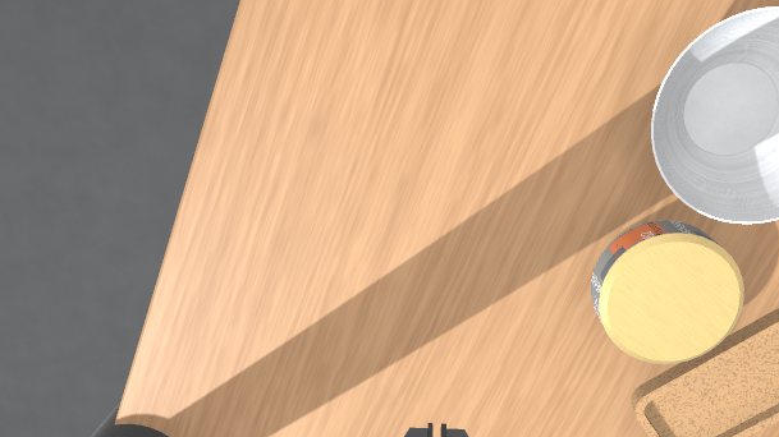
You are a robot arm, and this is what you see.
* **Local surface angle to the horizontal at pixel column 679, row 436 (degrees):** 0
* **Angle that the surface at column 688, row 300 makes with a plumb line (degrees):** 90
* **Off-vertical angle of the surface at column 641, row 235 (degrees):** 1
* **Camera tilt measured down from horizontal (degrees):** 73
